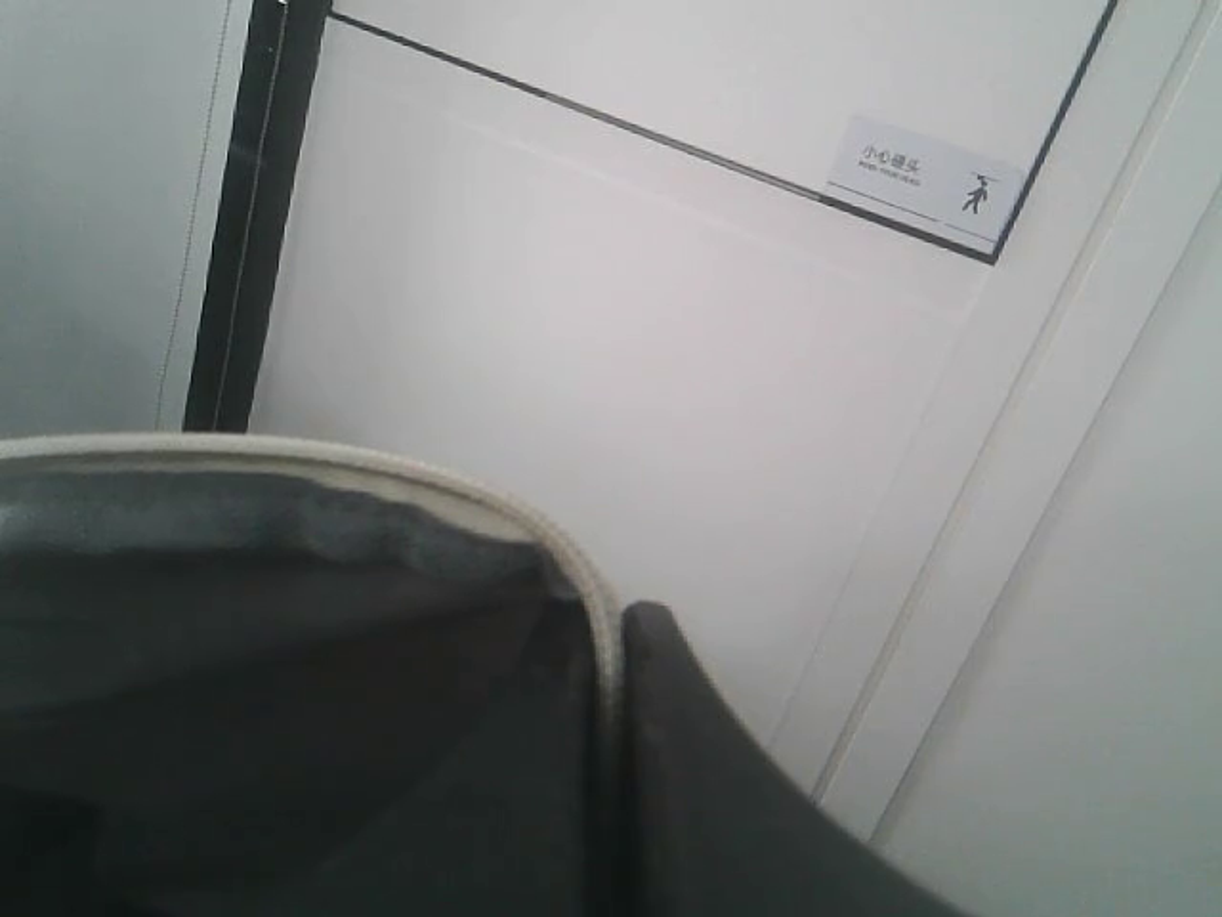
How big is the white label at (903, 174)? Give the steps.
Real span ≈ 13.5 cm
Edge pixels: (838, 151), (1008, 213)
Apparent span = √((1008 - 838)² + (213 - 151)²) = 181 px
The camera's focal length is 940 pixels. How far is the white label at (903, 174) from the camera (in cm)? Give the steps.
Distance from the camera = focal length · real span / apparent span = 940 · 13.5 / 181 = 70.1 cm
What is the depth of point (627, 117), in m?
0.790
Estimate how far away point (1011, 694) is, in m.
0.804
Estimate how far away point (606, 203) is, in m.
0.814
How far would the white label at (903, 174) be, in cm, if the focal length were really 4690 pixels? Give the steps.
Distance from the camera = focal length · real span / apparent span = 4690 · 13.5 / 181 = 349.8 cm
